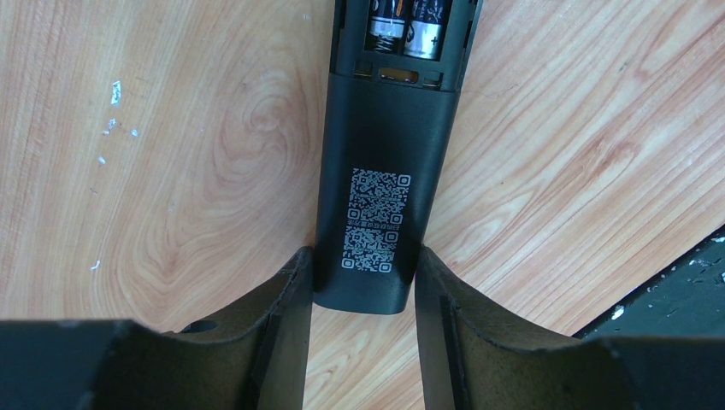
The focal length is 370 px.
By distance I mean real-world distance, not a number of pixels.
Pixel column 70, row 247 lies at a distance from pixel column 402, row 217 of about 138mm.
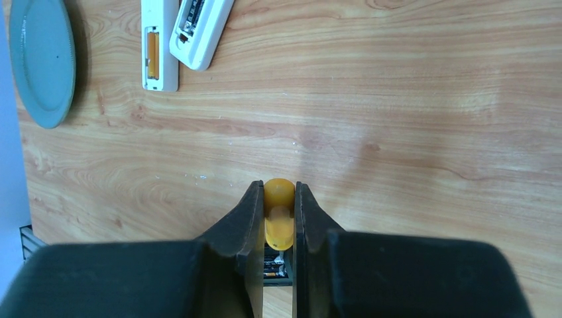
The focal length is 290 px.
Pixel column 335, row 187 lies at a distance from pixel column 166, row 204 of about 215mm.
